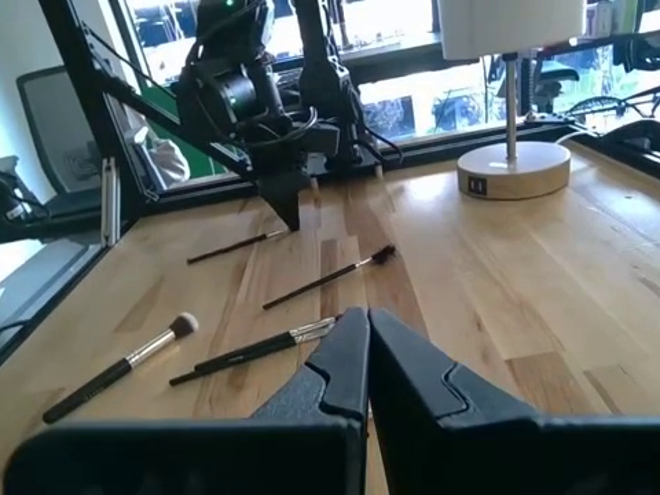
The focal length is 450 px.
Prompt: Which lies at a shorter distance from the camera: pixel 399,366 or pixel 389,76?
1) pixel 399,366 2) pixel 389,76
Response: 1

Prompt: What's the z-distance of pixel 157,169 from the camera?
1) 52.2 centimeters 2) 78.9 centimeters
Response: 2

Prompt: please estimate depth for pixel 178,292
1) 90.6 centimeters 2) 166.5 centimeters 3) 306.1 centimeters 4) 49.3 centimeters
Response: 4

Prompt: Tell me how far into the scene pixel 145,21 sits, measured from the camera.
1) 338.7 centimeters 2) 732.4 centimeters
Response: 1

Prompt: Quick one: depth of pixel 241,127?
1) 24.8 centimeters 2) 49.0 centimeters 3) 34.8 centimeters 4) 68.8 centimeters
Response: 2

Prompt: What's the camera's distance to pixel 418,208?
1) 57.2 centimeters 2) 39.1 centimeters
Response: 1

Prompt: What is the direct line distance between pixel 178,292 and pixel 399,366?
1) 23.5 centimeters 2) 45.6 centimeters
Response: 2

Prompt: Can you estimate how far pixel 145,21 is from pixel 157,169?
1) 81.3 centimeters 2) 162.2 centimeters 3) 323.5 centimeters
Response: 3

